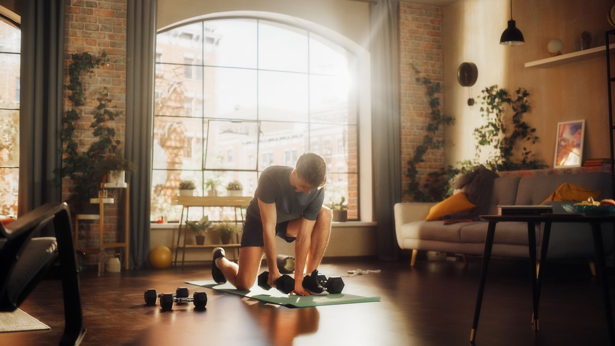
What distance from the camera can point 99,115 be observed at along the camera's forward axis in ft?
21.0

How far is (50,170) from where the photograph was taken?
616 centimetres

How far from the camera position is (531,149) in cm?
662

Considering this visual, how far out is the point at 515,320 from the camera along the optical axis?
119 inches

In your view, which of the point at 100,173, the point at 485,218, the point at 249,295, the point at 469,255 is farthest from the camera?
the point at 469,255

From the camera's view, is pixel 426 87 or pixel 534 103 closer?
pixel 534 103

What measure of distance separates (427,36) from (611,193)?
372 cm

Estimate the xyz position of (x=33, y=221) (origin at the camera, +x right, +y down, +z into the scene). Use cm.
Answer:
(-70, 12, 153)

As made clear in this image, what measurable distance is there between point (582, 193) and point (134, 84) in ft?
15.0

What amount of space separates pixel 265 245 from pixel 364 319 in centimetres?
83

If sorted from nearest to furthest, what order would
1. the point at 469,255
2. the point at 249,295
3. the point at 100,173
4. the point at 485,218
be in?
the point at 485,218
the point at 249,295
the point at 100,173
the point at 469,255

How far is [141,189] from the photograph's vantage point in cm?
645

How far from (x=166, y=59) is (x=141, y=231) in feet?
7.45

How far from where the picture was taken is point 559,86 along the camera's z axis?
6.30 m

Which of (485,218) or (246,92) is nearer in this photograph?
(485,218)

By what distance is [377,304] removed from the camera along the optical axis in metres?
3.64

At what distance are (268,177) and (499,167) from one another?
158 inches

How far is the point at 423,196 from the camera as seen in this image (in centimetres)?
774

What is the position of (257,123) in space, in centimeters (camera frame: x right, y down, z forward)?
(-63, -63, 764)

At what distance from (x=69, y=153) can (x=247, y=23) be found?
2.87 meters

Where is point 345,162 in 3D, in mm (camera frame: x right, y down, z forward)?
(515, -139, 8078)

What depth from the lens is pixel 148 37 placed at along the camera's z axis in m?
6.60
